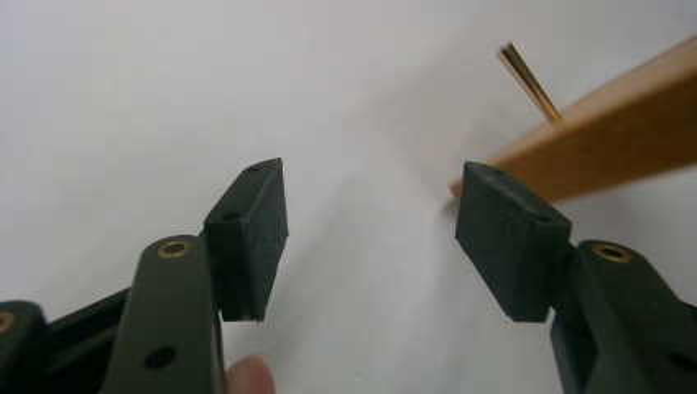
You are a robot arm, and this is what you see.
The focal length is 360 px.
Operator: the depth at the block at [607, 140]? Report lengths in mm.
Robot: 111 mm
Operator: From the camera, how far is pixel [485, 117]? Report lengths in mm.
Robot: 200 mm
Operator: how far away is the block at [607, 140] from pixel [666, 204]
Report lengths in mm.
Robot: 121 mm
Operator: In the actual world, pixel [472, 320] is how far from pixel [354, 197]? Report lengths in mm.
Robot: 69 mm
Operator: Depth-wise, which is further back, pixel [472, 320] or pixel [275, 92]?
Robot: pixel [275, 92]
